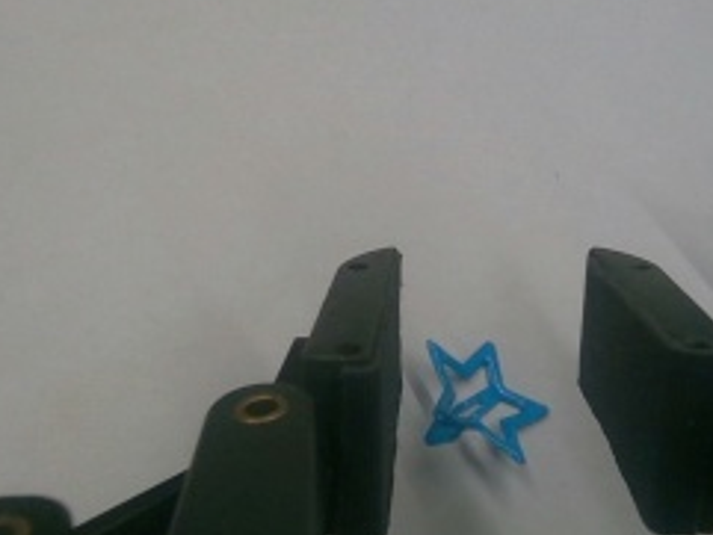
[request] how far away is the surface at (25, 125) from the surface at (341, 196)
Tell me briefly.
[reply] Roughly 3.1 inches in a straight line.
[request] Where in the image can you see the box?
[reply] I can't find the box in this picture.
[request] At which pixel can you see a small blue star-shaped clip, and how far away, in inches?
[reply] (480, 403), 5.3 inches
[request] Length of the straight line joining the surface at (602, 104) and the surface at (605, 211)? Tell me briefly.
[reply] About 1.8 inches.
